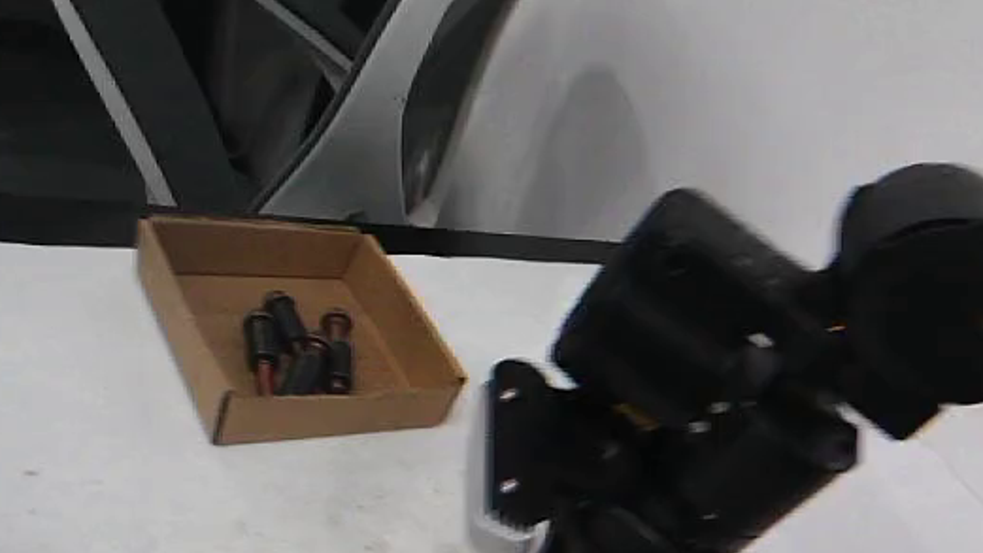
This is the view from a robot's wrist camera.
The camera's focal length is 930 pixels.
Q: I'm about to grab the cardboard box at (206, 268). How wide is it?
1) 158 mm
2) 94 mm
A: 1
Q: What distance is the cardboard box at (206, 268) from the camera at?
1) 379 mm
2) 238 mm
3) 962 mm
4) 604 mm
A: 4
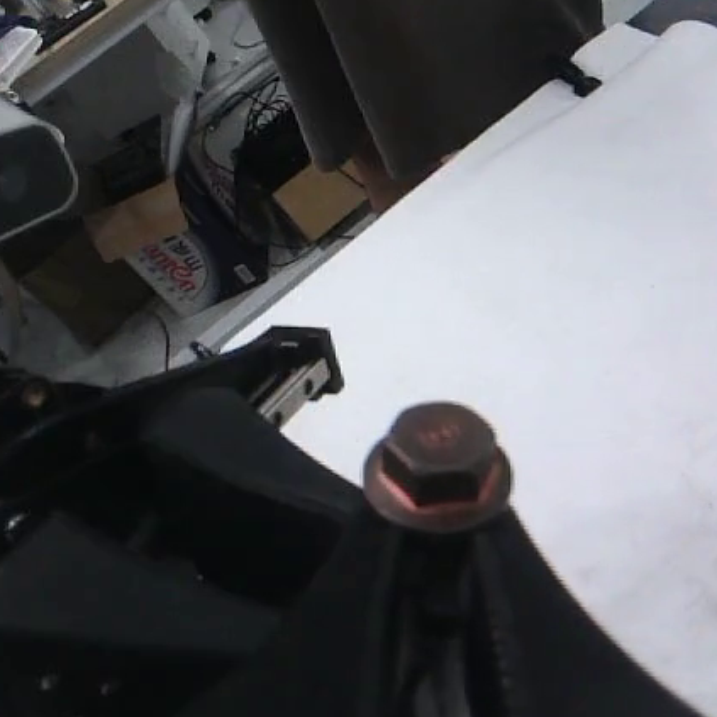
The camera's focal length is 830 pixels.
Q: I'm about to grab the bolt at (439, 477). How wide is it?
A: 20 mm
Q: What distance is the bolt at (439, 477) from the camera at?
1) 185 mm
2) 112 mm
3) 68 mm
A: 2
